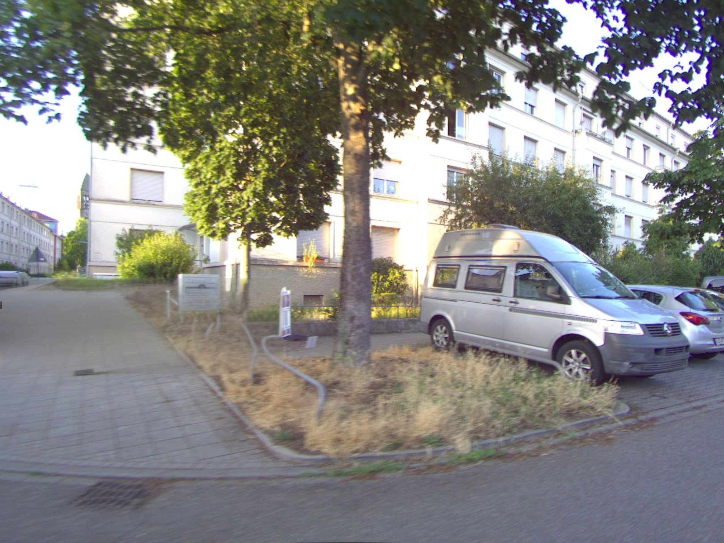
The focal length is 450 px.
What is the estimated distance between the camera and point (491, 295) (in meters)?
8.05

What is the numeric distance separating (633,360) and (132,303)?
24.7 ft

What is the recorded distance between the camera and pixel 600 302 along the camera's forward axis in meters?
6.54

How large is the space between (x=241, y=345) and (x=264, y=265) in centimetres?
963

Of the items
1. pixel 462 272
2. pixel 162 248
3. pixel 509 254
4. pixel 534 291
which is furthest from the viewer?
pixel 162 248

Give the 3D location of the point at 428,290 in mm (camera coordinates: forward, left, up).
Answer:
(9591, -1427, -387)

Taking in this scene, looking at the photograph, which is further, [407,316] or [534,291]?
[407,316]

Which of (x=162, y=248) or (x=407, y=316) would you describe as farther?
(x=162, y=248)

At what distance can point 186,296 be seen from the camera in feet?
24.6

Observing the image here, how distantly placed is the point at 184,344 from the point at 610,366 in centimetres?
665

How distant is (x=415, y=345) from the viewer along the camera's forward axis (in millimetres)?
8633

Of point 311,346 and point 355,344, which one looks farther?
point 311,346

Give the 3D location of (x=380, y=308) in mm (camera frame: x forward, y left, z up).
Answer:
(13894, -558, -1099)

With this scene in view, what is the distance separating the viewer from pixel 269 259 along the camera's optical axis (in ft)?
57.2

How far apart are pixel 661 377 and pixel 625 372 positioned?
0.49 metres

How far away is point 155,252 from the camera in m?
14.1

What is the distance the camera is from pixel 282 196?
1432 centimetres

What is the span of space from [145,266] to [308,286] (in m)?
6.48

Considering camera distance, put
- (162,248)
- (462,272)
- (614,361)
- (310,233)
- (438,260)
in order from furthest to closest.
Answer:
(310,233), (162,248), (438,260), (462,272), (614,361)

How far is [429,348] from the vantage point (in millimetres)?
8340

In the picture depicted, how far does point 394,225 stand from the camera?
20.9m

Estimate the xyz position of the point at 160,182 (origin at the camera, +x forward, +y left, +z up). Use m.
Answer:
(23.47, 10.74, 4.58)

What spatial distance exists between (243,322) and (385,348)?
11.7 ft
